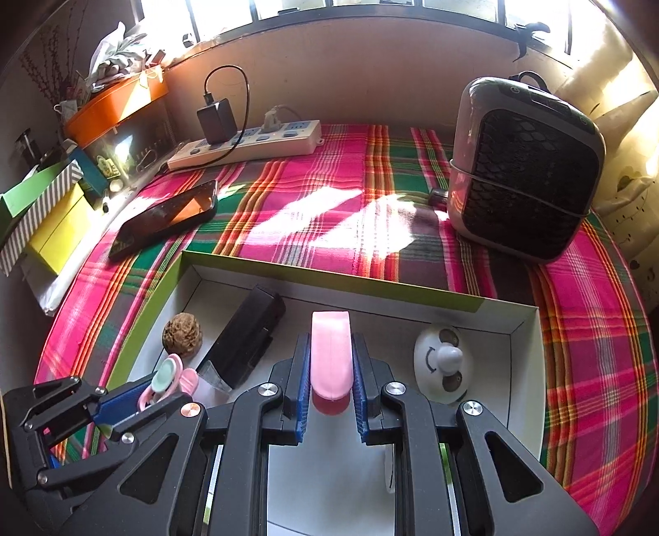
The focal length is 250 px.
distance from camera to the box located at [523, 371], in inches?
4.1
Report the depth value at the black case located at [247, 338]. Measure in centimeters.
12.9
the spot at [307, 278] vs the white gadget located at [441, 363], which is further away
spot at [307, 278]
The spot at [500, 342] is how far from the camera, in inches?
5.0
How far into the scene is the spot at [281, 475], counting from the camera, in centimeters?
10.3
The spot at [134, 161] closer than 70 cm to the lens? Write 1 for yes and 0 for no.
1
